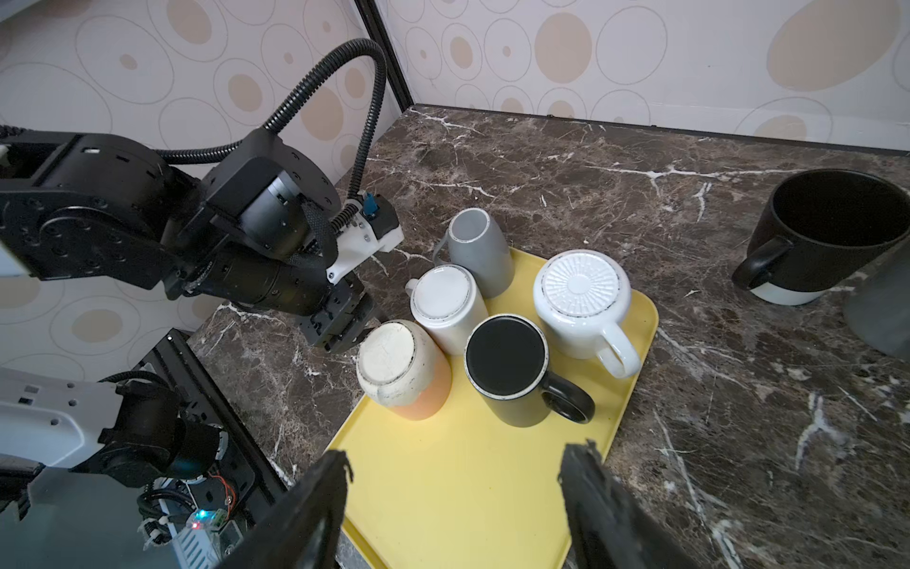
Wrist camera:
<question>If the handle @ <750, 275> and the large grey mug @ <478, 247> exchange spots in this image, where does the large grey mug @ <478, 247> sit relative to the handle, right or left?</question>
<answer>right</answer>
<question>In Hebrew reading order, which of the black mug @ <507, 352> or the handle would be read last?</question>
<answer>the black mug</answer>
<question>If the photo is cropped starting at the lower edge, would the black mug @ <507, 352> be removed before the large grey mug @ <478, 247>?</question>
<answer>yes</answer>
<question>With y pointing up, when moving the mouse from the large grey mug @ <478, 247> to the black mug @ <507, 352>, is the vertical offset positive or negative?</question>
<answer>negative</answer>
